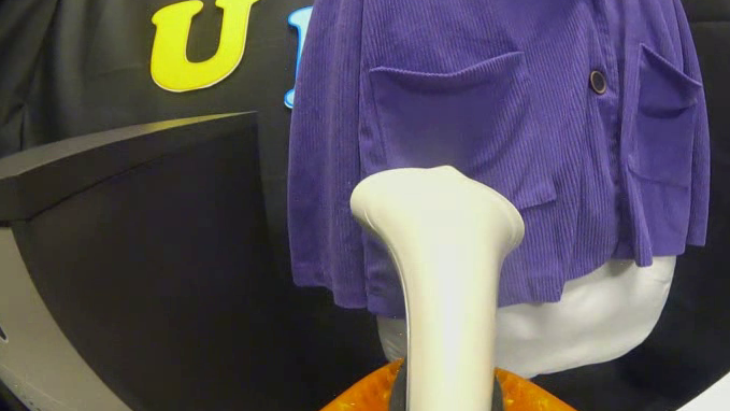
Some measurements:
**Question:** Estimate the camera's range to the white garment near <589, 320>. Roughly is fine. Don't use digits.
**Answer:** Twenty-six centimetres.

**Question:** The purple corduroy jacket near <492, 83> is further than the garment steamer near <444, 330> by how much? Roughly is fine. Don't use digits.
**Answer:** Twelve centimetres.

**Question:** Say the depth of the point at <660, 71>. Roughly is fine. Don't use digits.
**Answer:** Twenty centimetres.

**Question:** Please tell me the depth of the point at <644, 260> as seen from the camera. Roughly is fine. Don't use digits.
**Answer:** Twenty-one centimetres.

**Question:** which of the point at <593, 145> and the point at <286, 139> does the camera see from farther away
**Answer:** The point at <286, 139>.

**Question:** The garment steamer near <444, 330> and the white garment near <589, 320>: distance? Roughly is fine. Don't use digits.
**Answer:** Twenty-four centimetres.

